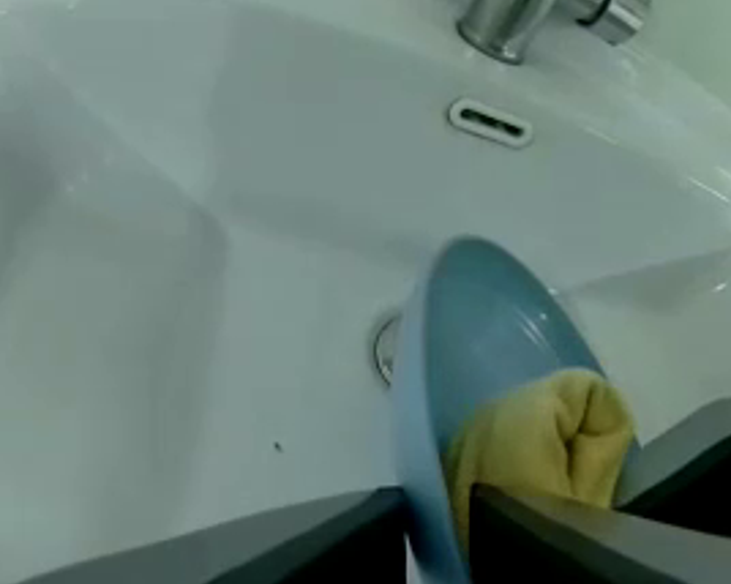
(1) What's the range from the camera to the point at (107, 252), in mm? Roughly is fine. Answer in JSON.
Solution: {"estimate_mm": 230}
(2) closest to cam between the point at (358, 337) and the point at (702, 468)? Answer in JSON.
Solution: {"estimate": "point at (702, 468)"}
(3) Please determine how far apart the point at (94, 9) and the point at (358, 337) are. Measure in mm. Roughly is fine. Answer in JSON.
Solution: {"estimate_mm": 235}
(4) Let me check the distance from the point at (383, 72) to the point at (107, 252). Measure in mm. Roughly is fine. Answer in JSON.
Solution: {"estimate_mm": 187}
